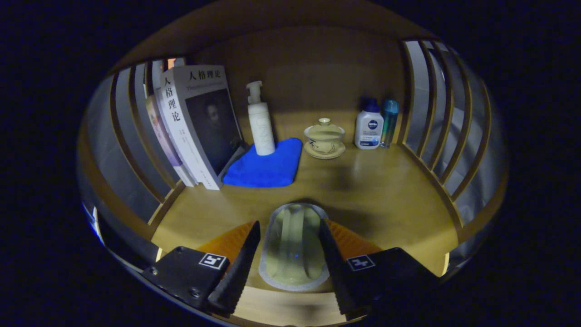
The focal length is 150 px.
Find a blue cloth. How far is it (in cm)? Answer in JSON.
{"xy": [257, 170], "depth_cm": 25.1}
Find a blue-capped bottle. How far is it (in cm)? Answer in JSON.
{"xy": [370, 119], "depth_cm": 26.1}
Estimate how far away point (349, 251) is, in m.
0.078
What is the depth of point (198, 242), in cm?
14.6
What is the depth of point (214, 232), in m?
0.166
